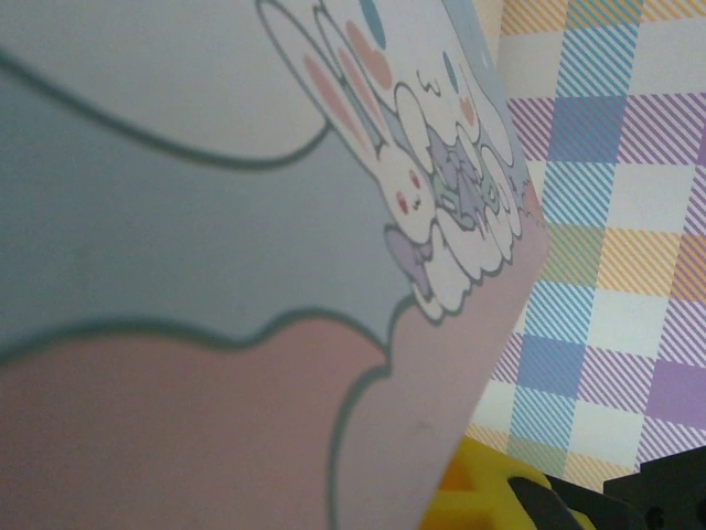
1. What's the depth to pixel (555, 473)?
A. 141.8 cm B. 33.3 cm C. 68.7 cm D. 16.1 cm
C.
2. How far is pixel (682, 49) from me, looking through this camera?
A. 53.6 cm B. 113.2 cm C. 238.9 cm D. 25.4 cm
A.
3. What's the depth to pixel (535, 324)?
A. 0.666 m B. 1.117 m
A.
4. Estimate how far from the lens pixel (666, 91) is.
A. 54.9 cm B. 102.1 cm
A.
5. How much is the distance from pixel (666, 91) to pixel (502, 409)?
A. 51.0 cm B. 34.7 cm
A.
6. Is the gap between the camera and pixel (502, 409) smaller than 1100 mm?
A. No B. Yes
B.
